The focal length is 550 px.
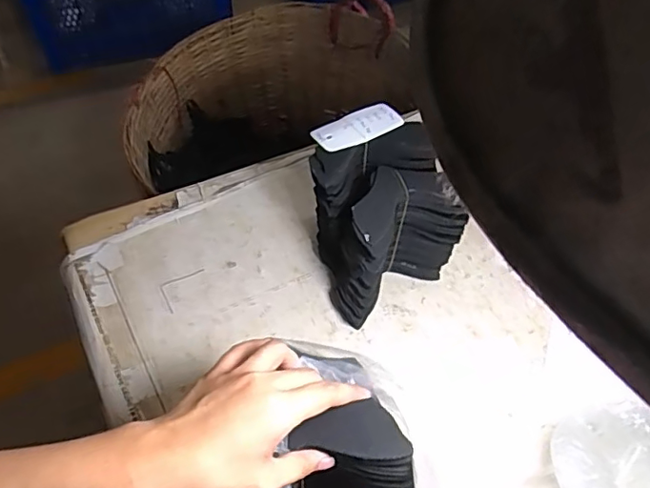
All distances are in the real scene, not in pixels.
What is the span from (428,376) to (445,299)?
11.0cm

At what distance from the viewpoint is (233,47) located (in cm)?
151.3

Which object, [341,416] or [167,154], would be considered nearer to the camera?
[341,416]

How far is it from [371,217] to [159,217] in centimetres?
33.3

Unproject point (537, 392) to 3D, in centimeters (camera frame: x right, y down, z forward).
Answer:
(24.1, 16.8, 62.5)

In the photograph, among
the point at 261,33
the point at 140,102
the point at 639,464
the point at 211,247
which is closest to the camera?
the point at 639,464

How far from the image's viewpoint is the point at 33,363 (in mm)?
1537

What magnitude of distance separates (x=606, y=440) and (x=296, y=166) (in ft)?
1.719

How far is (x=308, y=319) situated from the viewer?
67.6 centimetres

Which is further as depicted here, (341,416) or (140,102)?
(140,102)

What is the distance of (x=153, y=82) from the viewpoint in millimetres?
1378

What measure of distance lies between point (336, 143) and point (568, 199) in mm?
526

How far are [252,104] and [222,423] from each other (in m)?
1.469

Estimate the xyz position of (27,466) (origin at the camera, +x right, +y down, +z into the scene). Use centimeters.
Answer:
(-18.2, 13.6, 33.5)

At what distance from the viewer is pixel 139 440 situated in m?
0.356

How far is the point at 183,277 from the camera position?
70.5 cm

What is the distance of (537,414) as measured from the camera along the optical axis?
0.608 metres

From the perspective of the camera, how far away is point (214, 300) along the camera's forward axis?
2.260 feet

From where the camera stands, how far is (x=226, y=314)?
682mm

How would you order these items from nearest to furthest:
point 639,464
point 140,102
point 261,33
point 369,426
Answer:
point 369,426, point 639,464, point 140,102, point 261,33

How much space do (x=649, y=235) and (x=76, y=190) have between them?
213.3 centimetres

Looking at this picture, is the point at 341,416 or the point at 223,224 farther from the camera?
the point at 223,224

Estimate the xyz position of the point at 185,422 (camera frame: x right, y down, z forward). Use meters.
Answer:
(-0.093, 0.119, 0.367)
